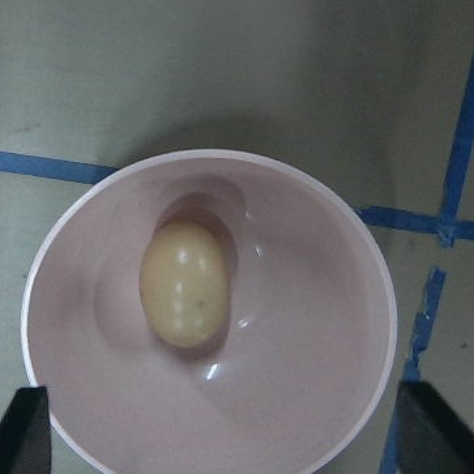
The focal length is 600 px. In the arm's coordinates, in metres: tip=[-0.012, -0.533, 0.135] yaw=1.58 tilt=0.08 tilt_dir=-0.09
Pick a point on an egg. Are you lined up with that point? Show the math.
Egg: at (184, 274)
Where the gripper would land: (201, 270)
Offset right in the picture ≈ -0.007 m
Offset up in the picture ≈ -0.002 m
Picture right, in the arm's axes = (cos(yaw), sin(yaw)) = (cos(1.58), sin(1.58)) = (-0.009, 1.000)
Picture up, in the arm's axes = (-sin(yaw), cos(yaw)) = (-1.000, -0.009)
Move = offset right × picture right + offset up × picture up = -0.007 × (-0.009, 1.000) + (-0.002) × (-1.000, -0.009) = (0.002, -0.007) m
Target = tip + move = (-0.012, -0.533) + (0.002, -0.007) = (-0.010, -0.540) m
Distance to move = √(0.002² + (-0.007)²) = 0.007 m
Lined up (within 0.02 m)? 0.007 < 0.02, so yes
